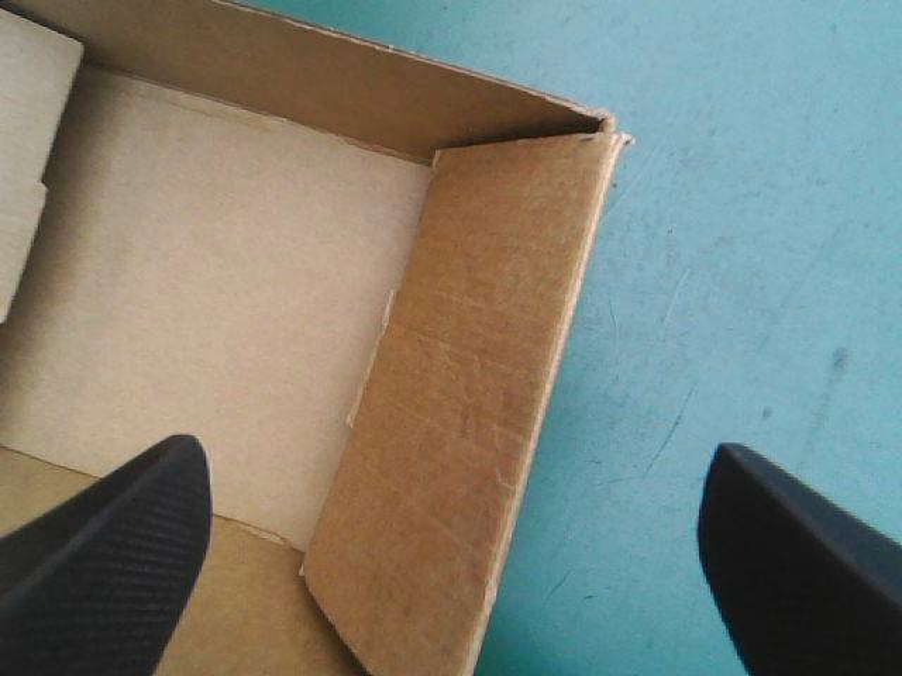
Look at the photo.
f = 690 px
Would you say the box at pixel (307, 257) is left or right of the gripper? -> Left
Distance from the jaw tips to the box at pixel (307, 257) along the approach axis? -> 17.9 cm
